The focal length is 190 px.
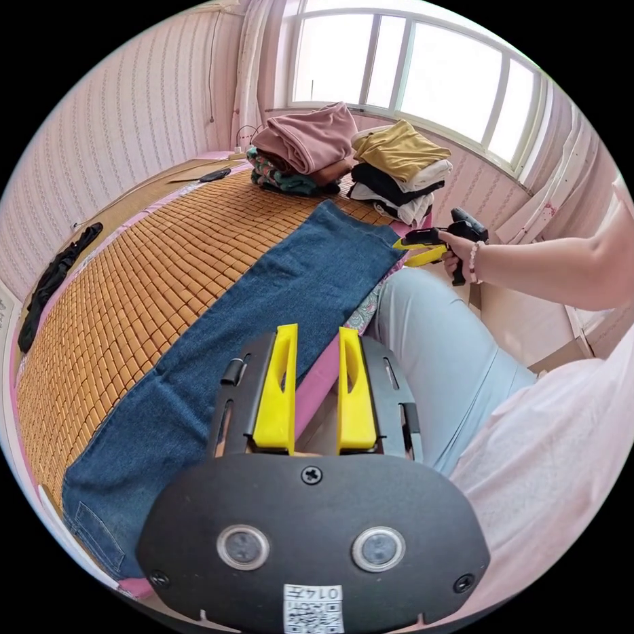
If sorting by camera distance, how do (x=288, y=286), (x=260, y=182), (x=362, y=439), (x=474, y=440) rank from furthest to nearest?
(x=260, y=182) > (x=288, y=286) > (x=474, y=440) > (x=362, y=439)

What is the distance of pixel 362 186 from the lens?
747 mm

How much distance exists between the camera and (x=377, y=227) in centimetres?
61.2

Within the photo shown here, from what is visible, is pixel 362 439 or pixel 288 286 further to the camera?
pixel 288 286

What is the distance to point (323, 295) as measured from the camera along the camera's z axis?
1.455 ft

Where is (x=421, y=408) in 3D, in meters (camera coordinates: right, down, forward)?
(0.179, 0.155, 0.276)

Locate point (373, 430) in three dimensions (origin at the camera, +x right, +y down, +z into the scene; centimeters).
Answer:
(2.1, 4.2, 6.2)

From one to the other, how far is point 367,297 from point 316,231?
26.1cm

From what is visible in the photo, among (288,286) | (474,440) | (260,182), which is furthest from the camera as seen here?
(260,182)

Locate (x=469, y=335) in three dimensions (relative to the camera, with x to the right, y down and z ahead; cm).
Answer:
(27.9, 3.1, 28.3)

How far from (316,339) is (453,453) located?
0.32 meters

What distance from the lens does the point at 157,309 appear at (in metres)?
0.41

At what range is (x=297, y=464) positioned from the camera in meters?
0.05

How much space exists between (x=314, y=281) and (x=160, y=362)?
39.8cm

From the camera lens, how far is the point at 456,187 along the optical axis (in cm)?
118.9

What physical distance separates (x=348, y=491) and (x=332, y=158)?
37.25 inches

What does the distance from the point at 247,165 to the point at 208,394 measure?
1.54 metres

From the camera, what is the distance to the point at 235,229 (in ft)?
1.99

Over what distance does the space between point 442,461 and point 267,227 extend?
0.76m

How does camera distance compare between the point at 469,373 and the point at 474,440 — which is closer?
the point at 474,440

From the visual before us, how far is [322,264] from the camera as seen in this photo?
499mm

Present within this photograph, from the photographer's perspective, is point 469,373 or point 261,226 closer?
point 469,373

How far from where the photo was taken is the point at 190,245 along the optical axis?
0.56 m
